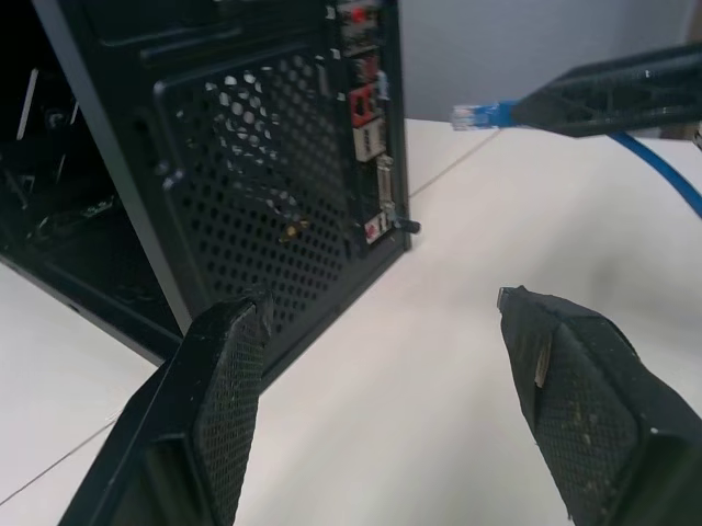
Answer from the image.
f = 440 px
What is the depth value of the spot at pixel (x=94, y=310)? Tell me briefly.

From the lens, the spot at pixel (x=94, y=310) is about 30.7 cm away.

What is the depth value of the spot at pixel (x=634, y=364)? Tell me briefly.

From the lens, the spot at pixel (x=634, y=364) is about 6.5 cm away.

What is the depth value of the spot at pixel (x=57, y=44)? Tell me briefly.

From the lens, the spot at pixel (x=57, y=44) is about 12.9 cm away.

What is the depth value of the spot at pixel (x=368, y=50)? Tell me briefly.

From the lens, the spot at pixel (x=368, y=50) is about 24.3 cm away.

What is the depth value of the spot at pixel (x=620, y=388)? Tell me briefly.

From the lens, the spot at pixel (x=620, y=388) is about 6.1 cm away.

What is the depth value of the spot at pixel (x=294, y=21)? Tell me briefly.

From the lens, the spot at pixel (x=294, y=21) is about 19.4 cm away.

